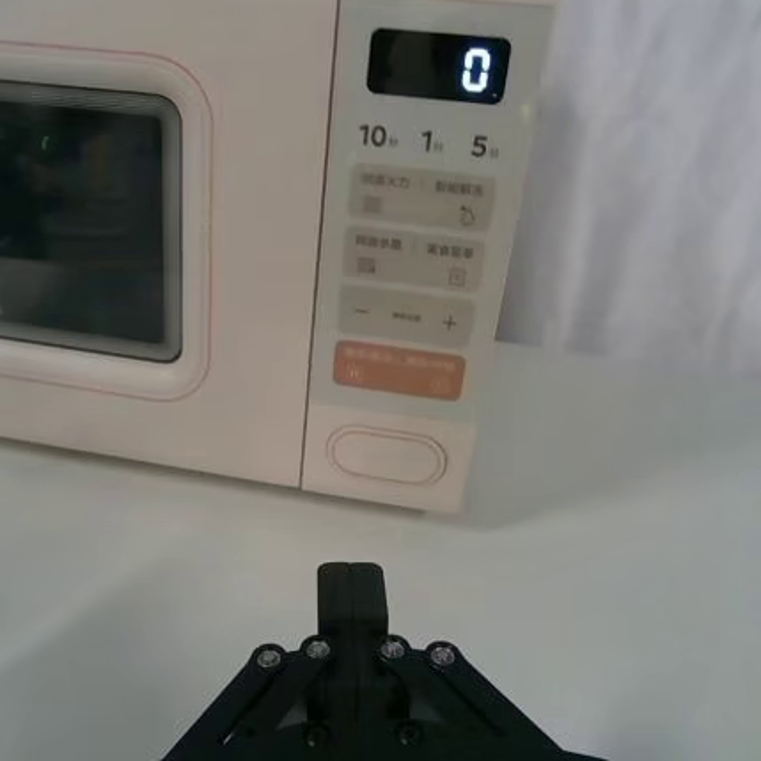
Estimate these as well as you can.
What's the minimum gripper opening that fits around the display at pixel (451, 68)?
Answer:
Around 2.3 cm, I'd say.
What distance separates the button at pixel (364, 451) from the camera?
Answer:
33.6 cm from the camera.
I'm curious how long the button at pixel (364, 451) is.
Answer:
I make the button at pixel (364, 451) about 5.6 cm.
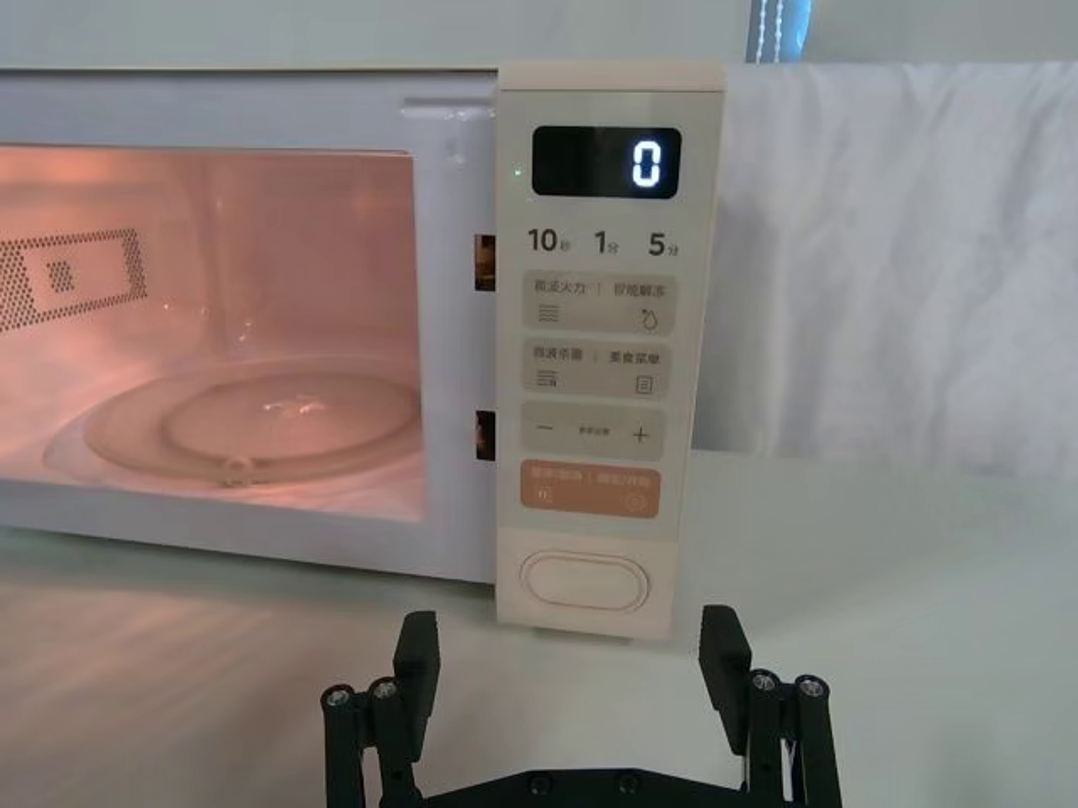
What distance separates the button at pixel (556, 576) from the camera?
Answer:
29.6 cm from the camera.
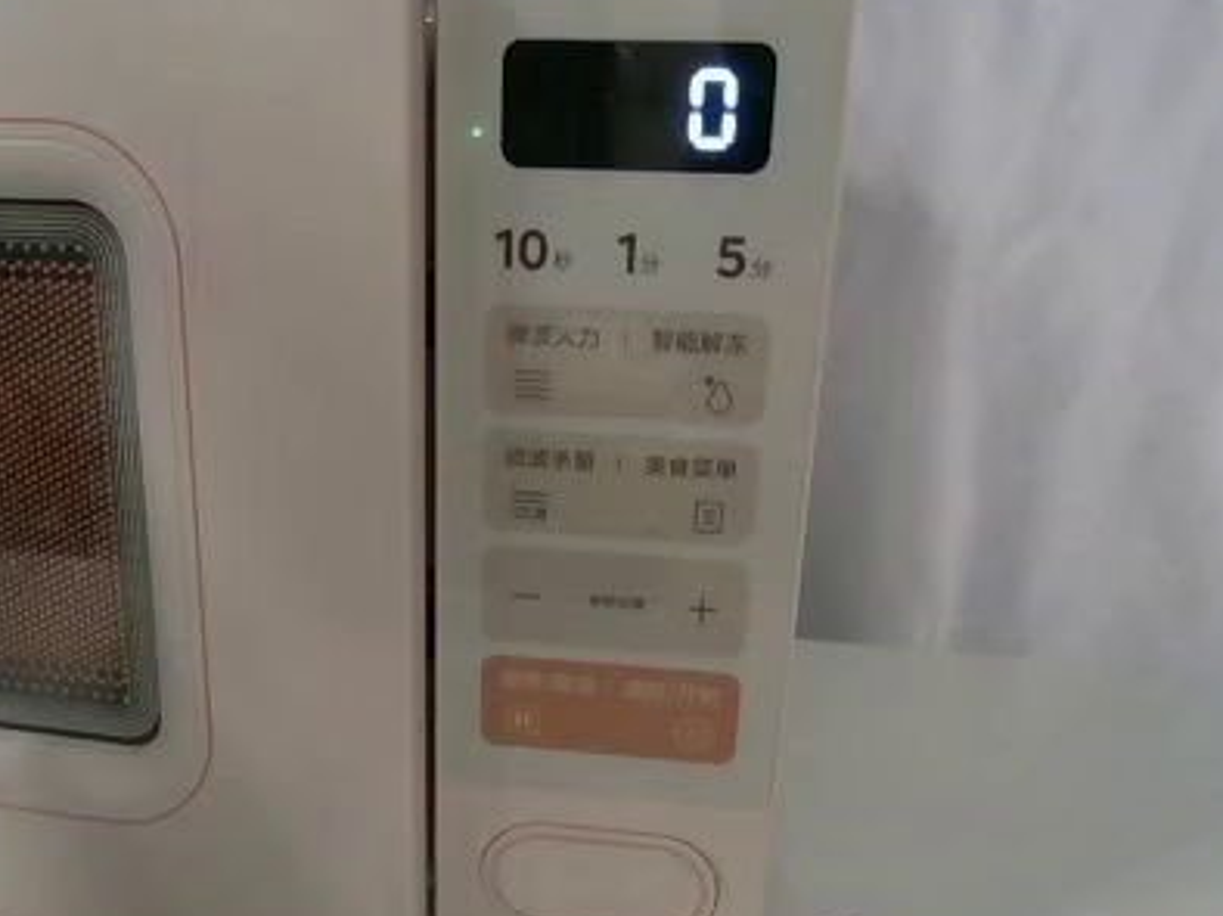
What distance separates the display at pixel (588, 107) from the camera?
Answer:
23.7 cm from the camera.
